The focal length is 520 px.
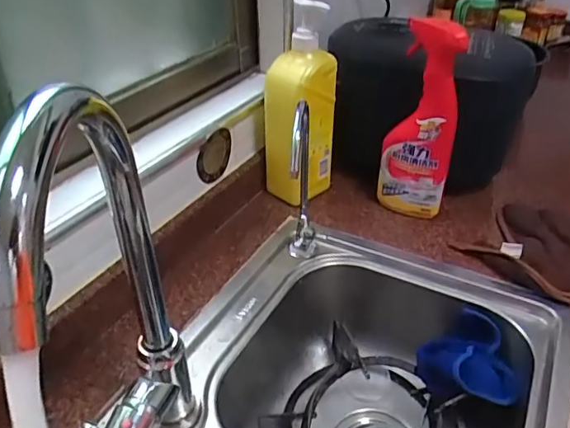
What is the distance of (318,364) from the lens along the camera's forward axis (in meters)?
0.74

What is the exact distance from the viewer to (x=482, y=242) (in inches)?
26.75

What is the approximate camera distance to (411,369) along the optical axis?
2.136 feet

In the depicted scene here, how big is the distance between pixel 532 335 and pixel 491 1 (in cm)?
96.2

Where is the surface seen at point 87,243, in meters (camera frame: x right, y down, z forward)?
(-0.201, 0.030, 0.540)

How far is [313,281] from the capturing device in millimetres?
733

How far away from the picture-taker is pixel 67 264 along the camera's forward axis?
1.763ft

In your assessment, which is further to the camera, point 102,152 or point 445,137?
point 445,137

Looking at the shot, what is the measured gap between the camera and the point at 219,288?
639 mm

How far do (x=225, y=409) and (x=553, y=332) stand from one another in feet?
1.33

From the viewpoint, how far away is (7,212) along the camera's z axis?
21.1 centimetres

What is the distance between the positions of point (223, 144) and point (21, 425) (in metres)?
0.52

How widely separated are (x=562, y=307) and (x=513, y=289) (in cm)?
5.8

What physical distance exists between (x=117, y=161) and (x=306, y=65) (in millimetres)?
411

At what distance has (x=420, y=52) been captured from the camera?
639mm

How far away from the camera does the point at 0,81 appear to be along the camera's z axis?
1.614 feet

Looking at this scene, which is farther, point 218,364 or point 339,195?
point 339,195

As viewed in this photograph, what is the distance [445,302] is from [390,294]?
0.07 metres

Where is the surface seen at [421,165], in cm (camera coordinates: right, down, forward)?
(18.6, -6.6, 69.9)

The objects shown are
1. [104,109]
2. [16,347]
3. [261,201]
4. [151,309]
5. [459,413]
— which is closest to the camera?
[16,347]

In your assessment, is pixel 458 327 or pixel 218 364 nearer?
pixel 218 364

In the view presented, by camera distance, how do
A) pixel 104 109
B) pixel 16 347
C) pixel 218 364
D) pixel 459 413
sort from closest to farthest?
pixel 16 347
pixel 104 109
pixel 218 364
pixel 459 413

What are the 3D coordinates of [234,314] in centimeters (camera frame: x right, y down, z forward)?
(-5.9, 11.9, 61.8)
